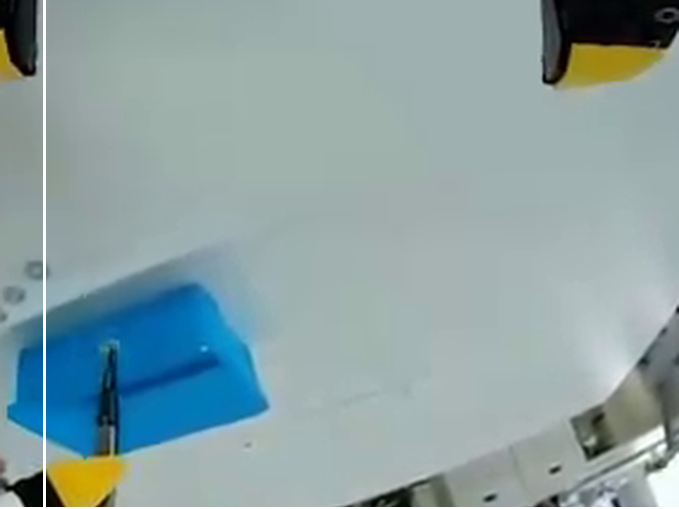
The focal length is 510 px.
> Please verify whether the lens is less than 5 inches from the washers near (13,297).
nope
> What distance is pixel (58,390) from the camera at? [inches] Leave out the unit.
11.6
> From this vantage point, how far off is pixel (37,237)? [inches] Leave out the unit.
10.0
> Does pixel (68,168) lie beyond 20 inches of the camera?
nope
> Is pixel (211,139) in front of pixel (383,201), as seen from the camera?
yep
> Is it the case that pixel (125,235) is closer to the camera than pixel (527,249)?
yep
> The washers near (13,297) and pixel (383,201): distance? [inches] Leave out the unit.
9.9
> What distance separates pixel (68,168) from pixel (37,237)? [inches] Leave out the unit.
2.1
